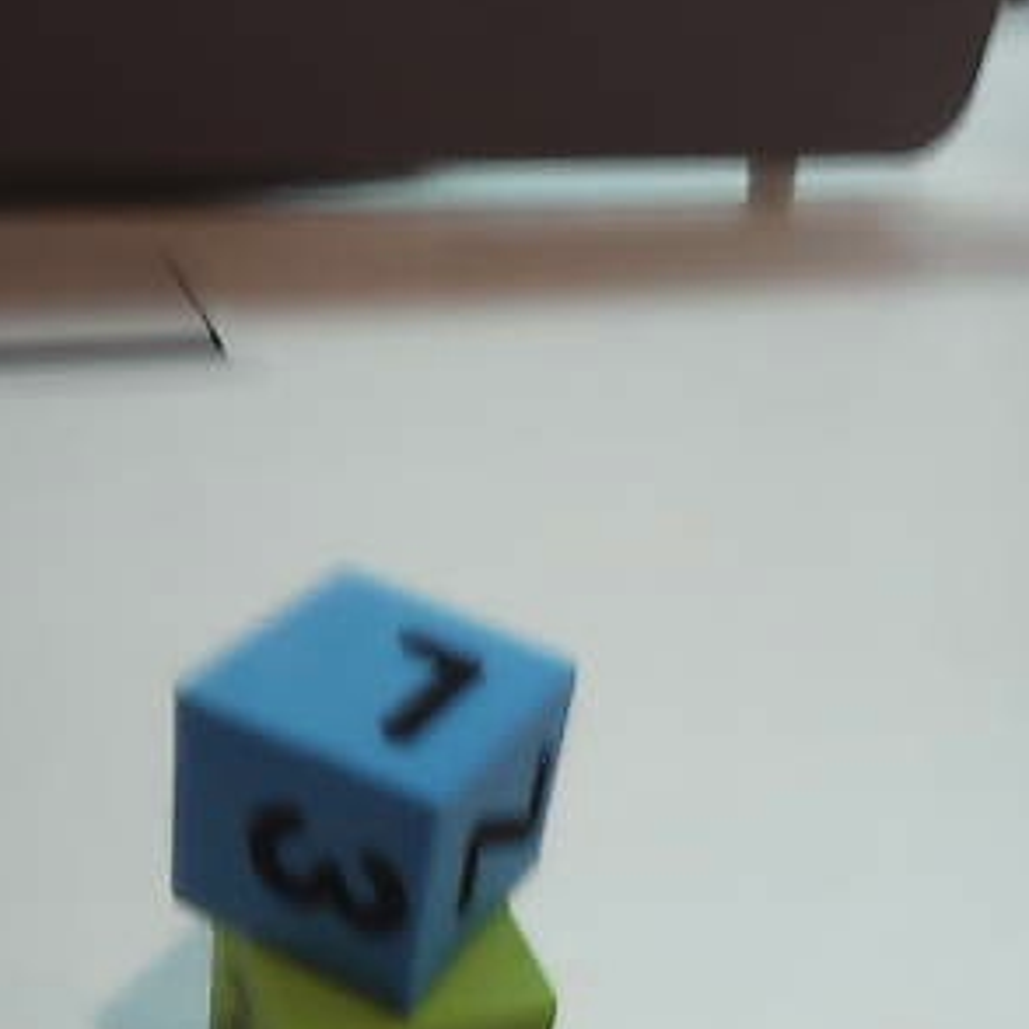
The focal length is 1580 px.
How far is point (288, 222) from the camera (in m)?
0.69
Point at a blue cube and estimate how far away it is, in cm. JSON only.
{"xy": [365, 750], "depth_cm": 25.1}
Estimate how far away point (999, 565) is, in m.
0.53
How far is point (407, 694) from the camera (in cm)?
26.4
